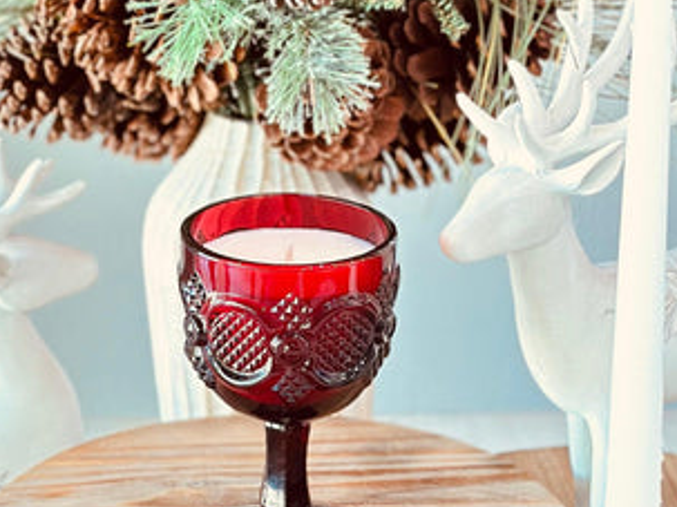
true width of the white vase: 13.1 cm
